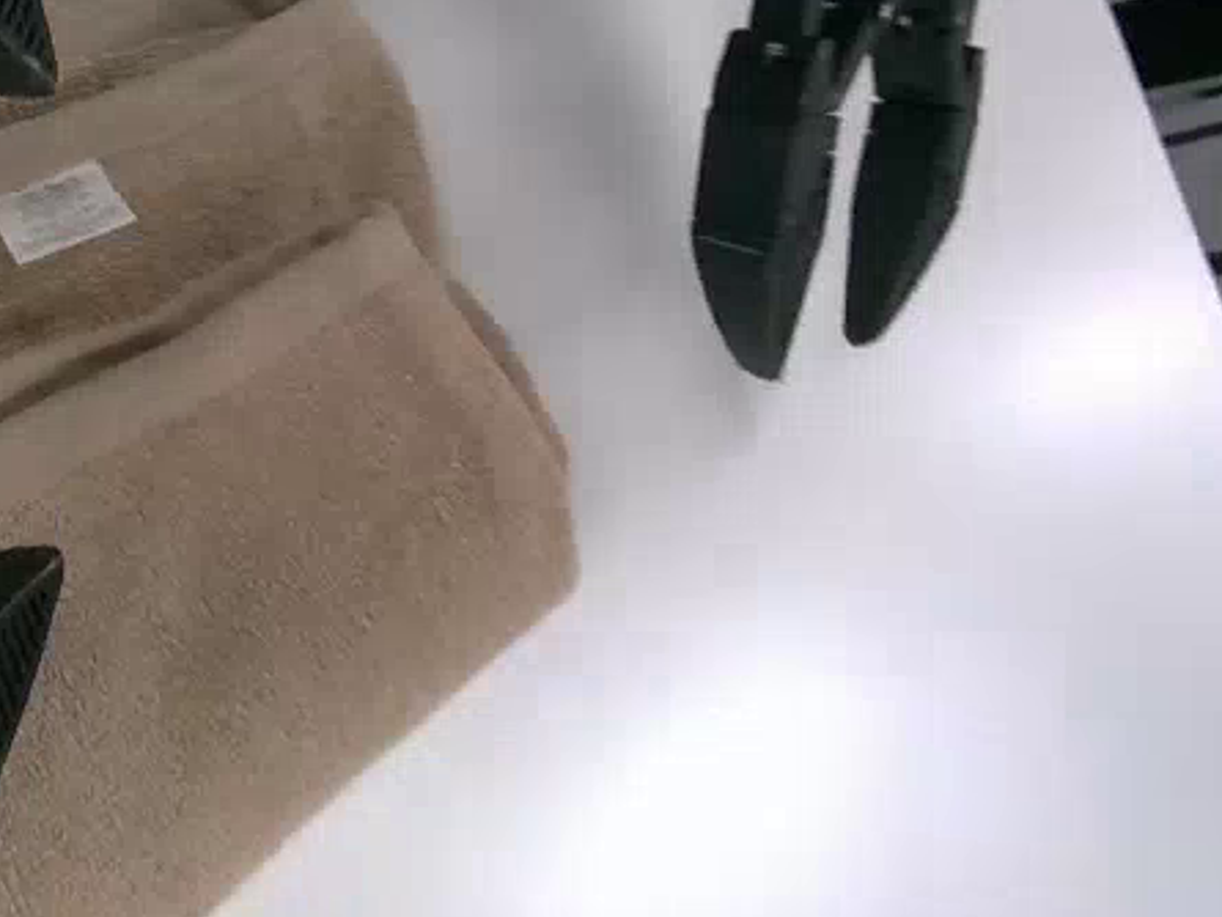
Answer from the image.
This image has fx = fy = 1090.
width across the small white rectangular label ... 0.017 metres
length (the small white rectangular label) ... 0.029 metres
